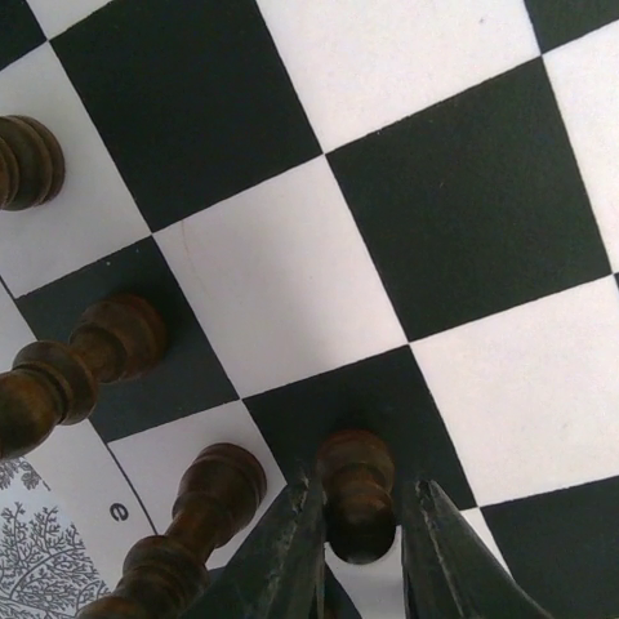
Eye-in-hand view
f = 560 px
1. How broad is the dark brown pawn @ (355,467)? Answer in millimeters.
11 mm.
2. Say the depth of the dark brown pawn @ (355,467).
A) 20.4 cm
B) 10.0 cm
B) 10.0 cm
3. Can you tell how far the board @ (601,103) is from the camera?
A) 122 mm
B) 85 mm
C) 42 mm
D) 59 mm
B) 85 mm
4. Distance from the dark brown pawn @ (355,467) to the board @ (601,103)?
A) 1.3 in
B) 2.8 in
B) 2.8 in
